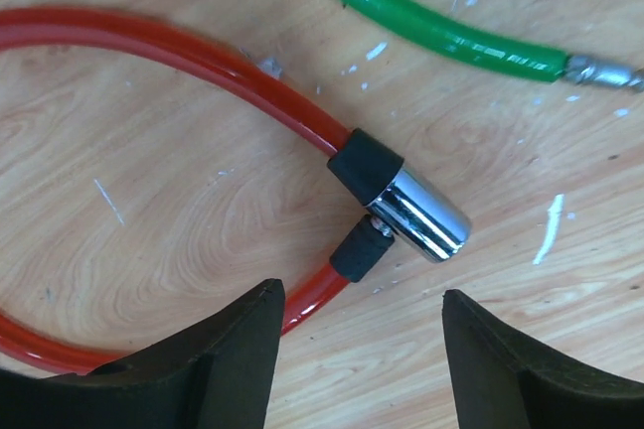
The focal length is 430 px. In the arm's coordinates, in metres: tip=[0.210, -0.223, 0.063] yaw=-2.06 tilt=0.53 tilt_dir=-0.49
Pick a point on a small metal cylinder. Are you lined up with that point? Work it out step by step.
Small metal cylinder: pixel (410, 206)
Where the gripper would land: (363, 259)
Gap right in the picture ≈ 0.017 m
Gap up in the picture ≈ 0.026 m
Picture right, in the arm's axes = (cos(yaw), sin(yaw)) = (cos(-2.06), sin(-2.06)) = (-0.470, -0.883)
Picture up, in the arm's axes = (-sin(yaw), cos(yaw)) = (0.883, -0.470)
Move = gap right × picture right + gap up × picture up = 0.017 × (-0.470, -0.883) + 0.026 × (0.883, -0.470) = (0.015, -0.027) m
Target = tip + move = (0.210, -0.223) + (0.015, -0.027) = (0.225, -0.250) m
Length of the move = √(0.015² + (-0.027)²) = 0.031 m
Lined up (within 0.02 m)? 0.031 ≥ 0.02, so no
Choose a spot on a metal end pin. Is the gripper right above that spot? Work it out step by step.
Metal end pin: pixel (589, 70)
Where the gripper would land: (363, 259)
Gap right in the picture ≈ 0.080 m
Gap up in the picture ≈ 0.075 m
Picture right, in the arm's axes = (cos(yaw), sin(yaw)) = (cos(-2.06), sin(-2.06)) = (-0.470, -0.883)
Picture up, in the arm's axes = (-sin(yaw), cos(yaw)) = (0.883, -0.470)
Move = gap right × picture right + gap up × picture up = 0.080 × (-0.470, -0.883) + 0.075 × (0.883, -0.470) = (0.029, -0.106) m
Target = tip + move = (0.210, -0.223) + (0.029, -0.106) = (0.239, -0.329) m
Length of the move = √(0.029² + (-0.106)²) = 0.110 m
Lined up (within 0.02 m)? 0.110 ≥ 0.02, so no
